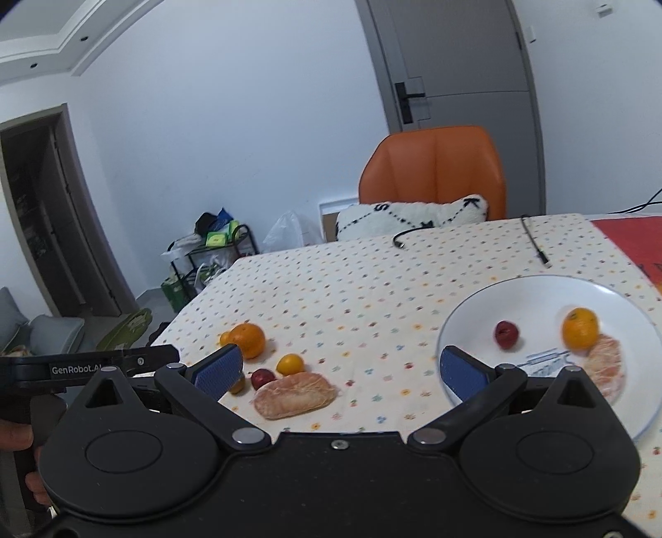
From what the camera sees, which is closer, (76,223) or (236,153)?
(236,153)

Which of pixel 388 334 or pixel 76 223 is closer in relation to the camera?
pixel 388 334

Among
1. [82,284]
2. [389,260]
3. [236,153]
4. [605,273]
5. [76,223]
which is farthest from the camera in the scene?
[82,284]

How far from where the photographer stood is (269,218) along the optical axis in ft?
6.437

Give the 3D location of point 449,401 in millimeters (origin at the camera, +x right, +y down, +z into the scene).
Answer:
(89, 104, 225)

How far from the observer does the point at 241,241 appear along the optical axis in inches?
76.18

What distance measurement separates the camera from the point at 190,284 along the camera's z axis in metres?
2.142

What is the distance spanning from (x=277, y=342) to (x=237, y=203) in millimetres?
1791

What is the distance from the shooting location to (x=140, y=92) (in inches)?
64.52

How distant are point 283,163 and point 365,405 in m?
1.751

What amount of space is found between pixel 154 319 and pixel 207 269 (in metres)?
0.800

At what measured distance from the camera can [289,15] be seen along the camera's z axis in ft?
4.300

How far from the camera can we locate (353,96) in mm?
1515

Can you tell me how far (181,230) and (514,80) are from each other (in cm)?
246.6

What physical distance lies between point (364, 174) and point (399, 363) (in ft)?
2.657

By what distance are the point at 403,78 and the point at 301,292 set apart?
4.883 ft

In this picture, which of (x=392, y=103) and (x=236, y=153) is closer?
(x=392, y=103)

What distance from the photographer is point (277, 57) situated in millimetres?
1456

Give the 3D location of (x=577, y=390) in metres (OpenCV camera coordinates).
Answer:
(0.070, 0.035, 0.066)

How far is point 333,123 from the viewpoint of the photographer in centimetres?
161.0

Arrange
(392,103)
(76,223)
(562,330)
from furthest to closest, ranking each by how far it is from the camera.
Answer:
(76,223) → (392,103) → (562,330)

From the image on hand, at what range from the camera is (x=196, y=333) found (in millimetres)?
414

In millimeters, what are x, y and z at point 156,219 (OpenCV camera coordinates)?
(-1472, -427, 2134)
